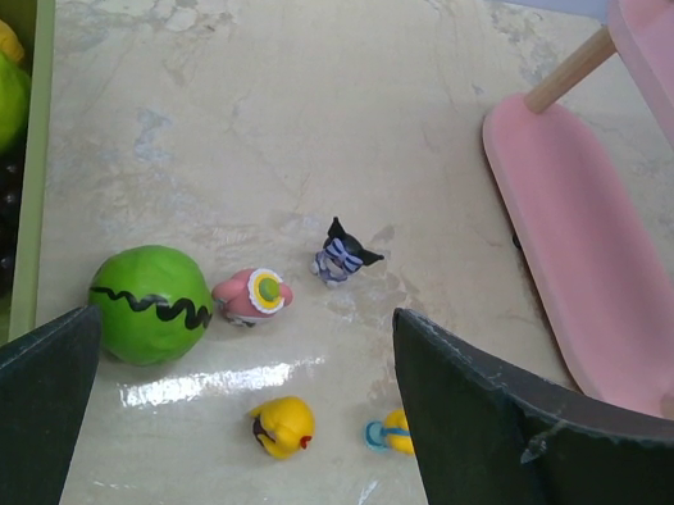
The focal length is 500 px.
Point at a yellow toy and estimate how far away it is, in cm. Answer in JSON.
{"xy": [282, 422], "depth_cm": 32.5}
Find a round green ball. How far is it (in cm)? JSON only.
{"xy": [140, 274], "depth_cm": 30.9}
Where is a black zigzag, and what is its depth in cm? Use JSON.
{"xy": [196, 317], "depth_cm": 32.1}
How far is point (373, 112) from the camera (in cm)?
55.4
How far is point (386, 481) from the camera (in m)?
0.383
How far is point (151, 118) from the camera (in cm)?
45.7
